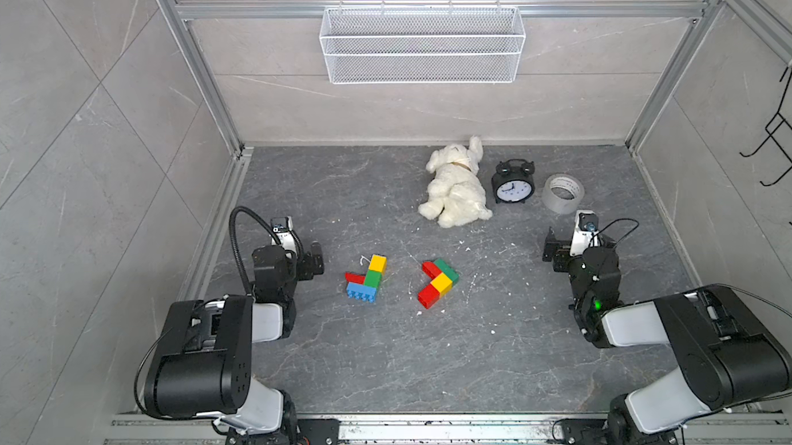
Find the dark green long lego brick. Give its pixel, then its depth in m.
(444, 269), 0.947 m
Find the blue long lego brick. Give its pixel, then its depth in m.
(357, 290), 0.915 m
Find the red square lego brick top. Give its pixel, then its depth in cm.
(429, 295), 91.3 cm
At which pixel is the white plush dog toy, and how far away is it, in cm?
(456, 198), 98.8 cm
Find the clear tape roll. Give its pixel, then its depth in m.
(562, 193), 1.113 m
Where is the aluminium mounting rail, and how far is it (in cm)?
(737, 442), 76.5 cm
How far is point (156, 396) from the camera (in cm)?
44.2
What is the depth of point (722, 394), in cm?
44.2
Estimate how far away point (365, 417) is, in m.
0.785
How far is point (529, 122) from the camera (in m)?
1.211
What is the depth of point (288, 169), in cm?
118.6
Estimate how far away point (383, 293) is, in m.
0.937
